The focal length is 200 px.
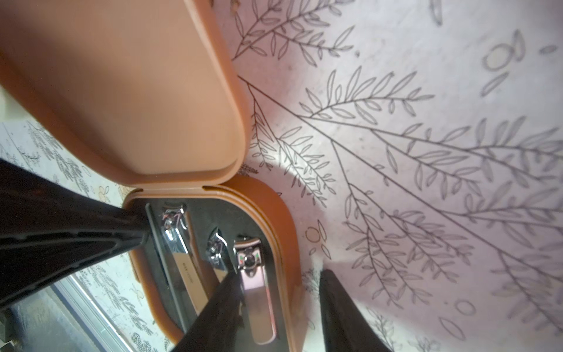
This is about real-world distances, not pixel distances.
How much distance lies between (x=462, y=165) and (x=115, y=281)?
0.895 feet

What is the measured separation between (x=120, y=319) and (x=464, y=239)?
30.2 centimetres

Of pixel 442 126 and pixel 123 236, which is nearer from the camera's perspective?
pixel 442 126

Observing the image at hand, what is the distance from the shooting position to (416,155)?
0.070 meters

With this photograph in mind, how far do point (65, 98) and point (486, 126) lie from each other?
0.530 ft

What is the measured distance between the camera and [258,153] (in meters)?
0.094

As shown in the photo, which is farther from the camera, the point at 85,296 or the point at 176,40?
the point at 85,296

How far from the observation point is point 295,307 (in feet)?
0.321

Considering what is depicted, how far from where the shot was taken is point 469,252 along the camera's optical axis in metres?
0.071

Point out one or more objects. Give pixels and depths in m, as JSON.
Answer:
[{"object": "grey file", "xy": [161, 247], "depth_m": 0.114}]

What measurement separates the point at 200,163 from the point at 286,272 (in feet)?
0.196

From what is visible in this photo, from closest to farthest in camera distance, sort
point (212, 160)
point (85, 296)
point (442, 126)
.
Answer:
point (442, 126), point (212, 160), point (85, 296)

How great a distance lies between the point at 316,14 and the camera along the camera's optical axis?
7.0 cm

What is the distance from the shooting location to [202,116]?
7.7 centimetres

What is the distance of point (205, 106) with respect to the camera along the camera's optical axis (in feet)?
0.246

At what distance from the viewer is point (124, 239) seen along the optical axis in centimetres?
10.7

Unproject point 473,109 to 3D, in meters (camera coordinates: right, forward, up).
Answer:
(0.060, 0.061, 0.018)

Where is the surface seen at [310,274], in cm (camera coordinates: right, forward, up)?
(1.7, 10.1, -4.8)
